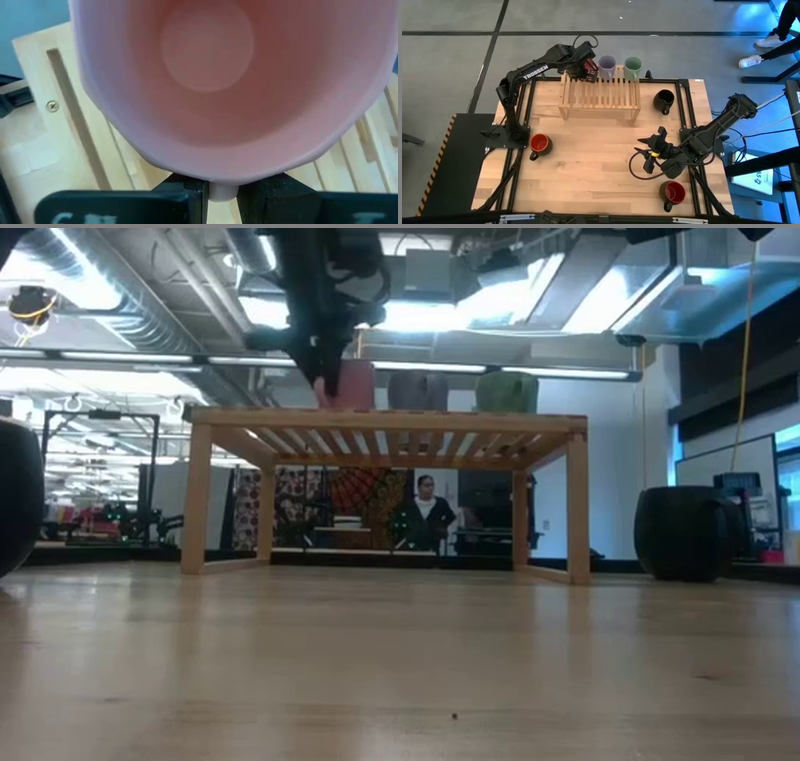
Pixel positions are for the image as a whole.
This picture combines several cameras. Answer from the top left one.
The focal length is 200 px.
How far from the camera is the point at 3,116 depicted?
28.3 centimetres

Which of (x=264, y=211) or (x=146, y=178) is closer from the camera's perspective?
(x=264, y=211)

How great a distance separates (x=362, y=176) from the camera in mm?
174

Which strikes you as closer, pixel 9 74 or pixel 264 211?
pixel 264 211

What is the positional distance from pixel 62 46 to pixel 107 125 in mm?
70

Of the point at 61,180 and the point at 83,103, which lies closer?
the point at 83,103

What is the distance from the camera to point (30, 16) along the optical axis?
1.045 feet

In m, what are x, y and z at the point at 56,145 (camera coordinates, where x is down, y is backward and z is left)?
(0.024, -0.154, 0.112)

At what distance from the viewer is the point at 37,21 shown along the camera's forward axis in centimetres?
32.0

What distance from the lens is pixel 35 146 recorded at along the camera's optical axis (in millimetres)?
312

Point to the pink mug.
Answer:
(224, 87)

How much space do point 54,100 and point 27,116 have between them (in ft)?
0.73

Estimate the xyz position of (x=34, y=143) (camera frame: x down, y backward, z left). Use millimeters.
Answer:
(46, -311, 260)

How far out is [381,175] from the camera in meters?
0.18

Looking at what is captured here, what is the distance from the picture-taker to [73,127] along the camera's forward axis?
155mm

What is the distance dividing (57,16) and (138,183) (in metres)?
0.33

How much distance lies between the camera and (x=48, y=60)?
0.504 ft

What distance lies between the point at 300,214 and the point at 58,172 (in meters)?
0.37
